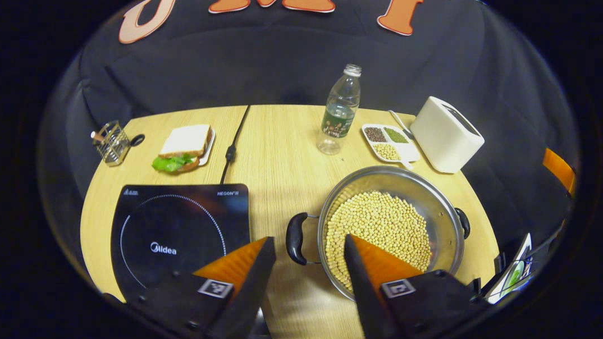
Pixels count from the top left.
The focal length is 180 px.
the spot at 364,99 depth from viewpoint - 60.3 cm.
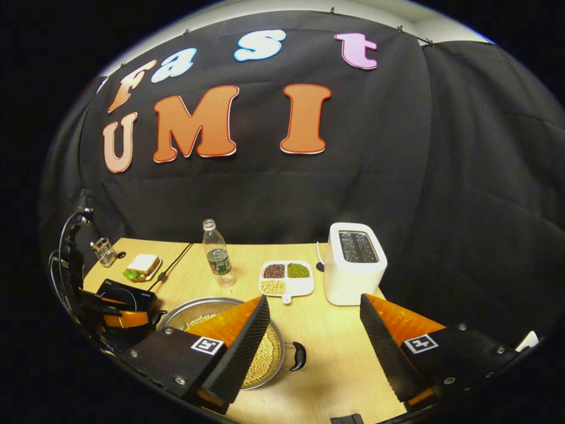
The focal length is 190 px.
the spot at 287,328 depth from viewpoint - 35.4 cm.
